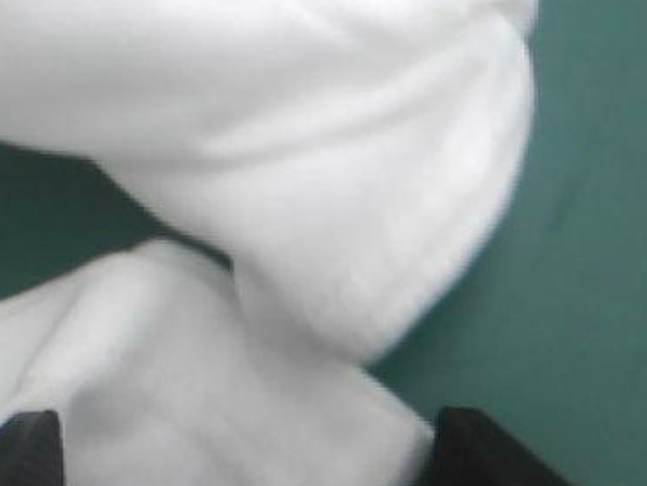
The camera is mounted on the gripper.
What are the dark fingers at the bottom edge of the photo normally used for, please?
Gripping and holding objects.
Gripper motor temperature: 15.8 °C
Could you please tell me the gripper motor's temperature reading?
The gripper motor temperature reads 15.8 °C.
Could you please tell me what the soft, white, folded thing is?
It is a piece of white fabric.
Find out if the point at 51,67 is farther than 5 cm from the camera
yes
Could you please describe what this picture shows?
A close-up view shows soft, folded white fabric lying on a dark green surface, with the dark tips of a gripper at the bottom edge.
